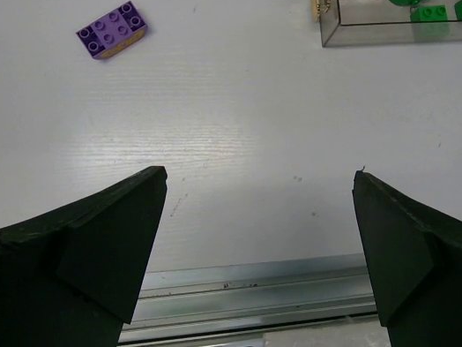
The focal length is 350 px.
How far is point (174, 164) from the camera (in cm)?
35.4
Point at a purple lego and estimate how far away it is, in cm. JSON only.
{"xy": [115, 31], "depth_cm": 34.3}
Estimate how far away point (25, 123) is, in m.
0.34
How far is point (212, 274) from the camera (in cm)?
35.0
